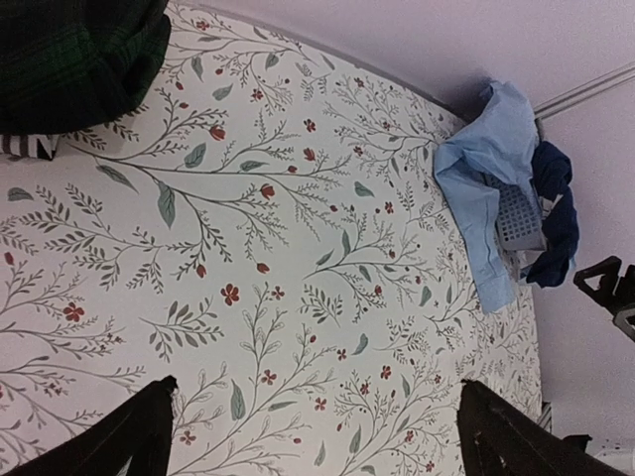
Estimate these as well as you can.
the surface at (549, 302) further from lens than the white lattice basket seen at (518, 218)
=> yes
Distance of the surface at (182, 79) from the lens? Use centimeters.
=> roughly 29.1 cm
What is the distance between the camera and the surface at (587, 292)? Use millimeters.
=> roughly 323 mm
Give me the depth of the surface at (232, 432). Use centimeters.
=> roughly 23.8 cm
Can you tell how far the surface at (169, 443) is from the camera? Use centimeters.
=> roughly 8.6 cm
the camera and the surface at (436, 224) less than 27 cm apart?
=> no
